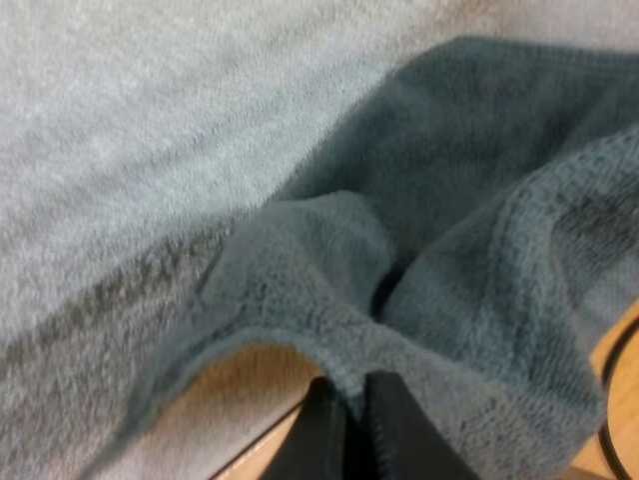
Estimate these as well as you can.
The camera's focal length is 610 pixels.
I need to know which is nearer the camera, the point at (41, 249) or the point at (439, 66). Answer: the point at (41, 249)
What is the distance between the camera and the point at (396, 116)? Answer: 323 mm
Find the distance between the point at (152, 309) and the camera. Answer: 299 mm
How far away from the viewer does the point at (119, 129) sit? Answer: 297 mm
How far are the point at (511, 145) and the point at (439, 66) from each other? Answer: 65 mm
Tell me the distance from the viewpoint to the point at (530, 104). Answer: 321 mm
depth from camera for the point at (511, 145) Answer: 320 mm
